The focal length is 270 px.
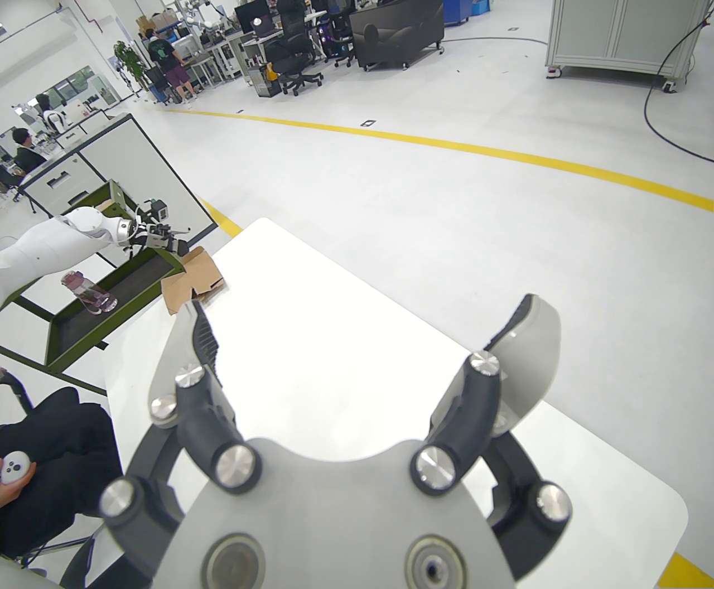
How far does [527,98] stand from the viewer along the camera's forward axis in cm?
209.4

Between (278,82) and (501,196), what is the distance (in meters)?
3.914

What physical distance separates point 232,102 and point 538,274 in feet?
17.191

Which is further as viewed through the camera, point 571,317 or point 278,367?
point 571,317

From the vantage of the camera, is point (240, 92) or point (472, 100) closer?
point (472, 100)

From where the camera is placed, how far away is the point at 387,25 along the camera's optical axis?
304.7 cm

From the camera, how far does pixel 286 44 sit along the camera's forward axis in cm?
341.7

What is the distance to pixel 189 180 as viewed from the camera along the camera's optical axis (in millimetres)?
2785

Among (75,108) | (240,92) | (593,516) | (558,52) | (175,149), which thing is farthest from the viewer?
(240,92)

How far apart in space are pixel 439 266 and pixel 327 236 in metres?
0.722

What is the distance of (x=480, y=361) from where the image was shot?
0.077 m

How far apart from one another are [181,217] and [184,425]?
2094 millimetres

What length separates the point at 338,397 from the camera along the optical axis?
0.444m

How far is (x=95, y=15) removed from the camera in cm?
459.8

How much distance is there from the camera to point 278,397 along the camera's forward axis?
0.475 meters

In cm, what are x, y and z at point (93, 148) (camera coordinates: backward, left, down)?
(-134.7, 137.6, -73.3)

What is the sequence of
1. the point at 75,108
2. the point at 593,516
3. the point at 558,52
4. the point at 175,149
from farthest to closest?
the point at 175,149 → the point at 75,108 → the point at 558,52 → the point at 593,516

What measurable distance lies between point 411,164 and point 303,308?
1.732 meters

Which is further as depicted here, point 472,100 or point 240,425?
point 472,100

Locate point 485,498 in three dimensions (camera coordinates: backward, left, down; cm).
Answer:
(-30.9, -17.3, 27.0)

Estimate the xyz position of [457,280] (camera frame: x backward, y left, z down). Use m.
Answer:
(-1.233, -0.517, -0.011)

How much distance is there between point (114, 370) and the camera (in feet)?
2.056

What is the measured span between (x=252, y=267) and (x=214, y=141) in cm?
356.1
